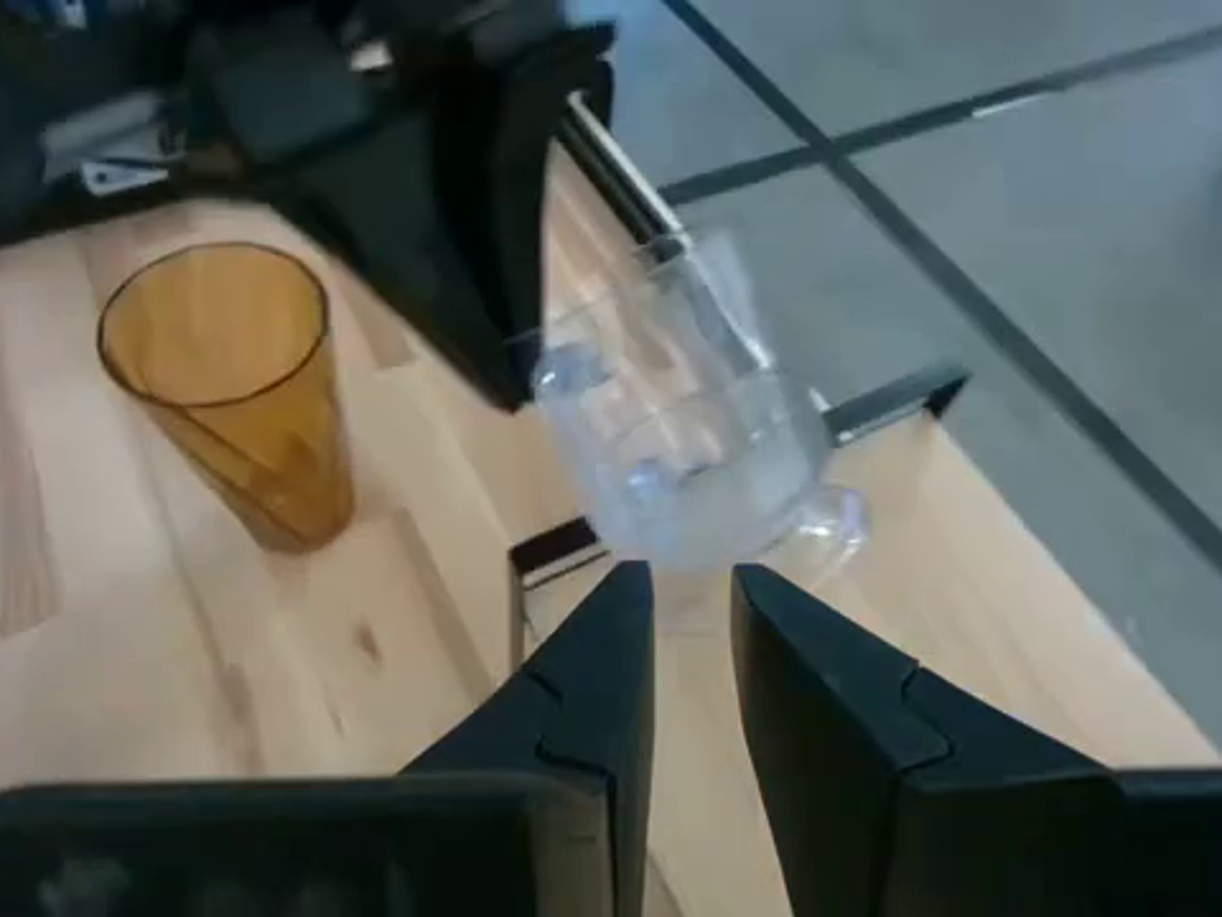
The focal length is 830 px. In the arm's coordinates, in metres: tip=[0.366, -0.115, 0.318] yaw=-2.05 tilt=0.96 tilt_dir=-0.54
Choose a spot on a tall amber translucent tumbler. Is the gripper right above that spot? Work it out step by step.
Tall amber translucent tumbler: at (215, 327)
Where the gripper would land: (591, 893)
Offset right in the image ≈ -0.188 m
Offset up in the image ≈ 0.216 m
Image right, in the arm's axes = (cos(yaw), sin(yaw)) = (cos(-2.05), sin(-2.05)) = (-0.461, -0.887)
Image up, in the arm's axes = (-sin(yaw), cos(yaw)) = (0.887, -0.461)
Move = offset right · image right + offset up · image up = -0.188 · (-0.461, -0.887) + 0.216 · (0.887, -0.461) = (0.278, 0.067) m
Goal = tip + move = (0.366, -0.115) + (0.278, 0.067) = (0.644, -0.048) m
Distance to move = √(0.278² + 0.067²) = 0.286 m
Lined up (within 0.02 m)? 0.286 ≥ 0.02, so no
